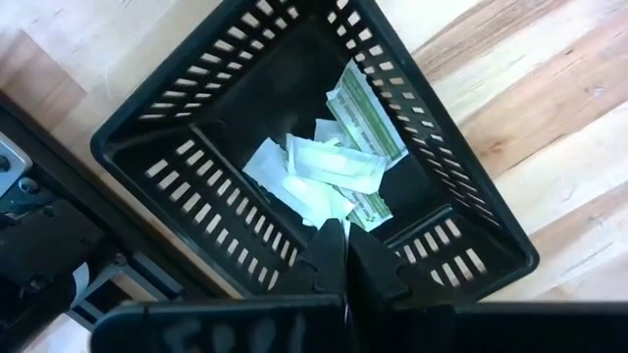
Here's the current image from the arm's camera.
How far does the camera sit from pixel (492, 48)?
15.1 centimetres.
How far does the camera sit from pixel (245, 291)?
14.3 centimetres.
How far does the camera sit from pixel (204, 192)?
15.0 centimetres.
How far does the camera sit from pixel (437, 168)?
15.9 centimetres.
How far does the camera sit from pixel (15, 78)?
15.9 centimetres.
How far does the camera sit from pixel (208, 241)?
13.8 centimetres.
